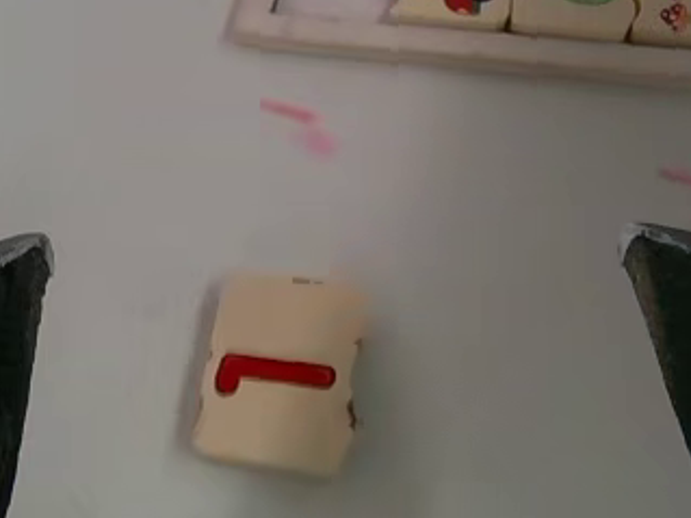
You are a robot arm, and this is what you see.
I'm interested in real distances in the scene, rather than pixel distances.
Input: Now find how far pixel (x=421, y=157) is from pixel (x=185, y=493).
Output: 8.4 centimetres
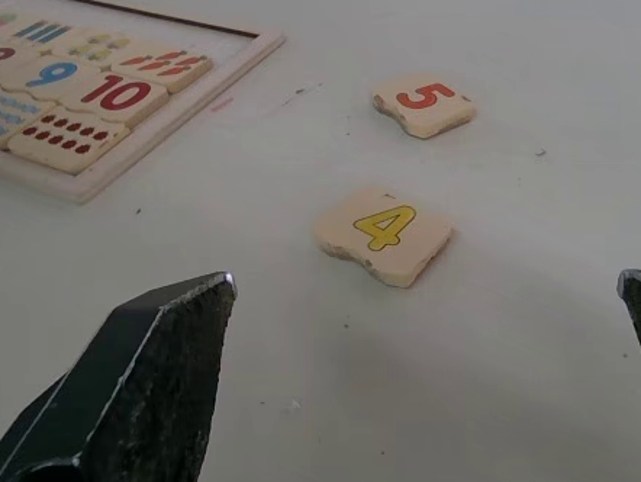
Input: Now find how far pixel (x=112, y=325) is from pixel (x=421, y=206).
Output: 11.4 centimetres
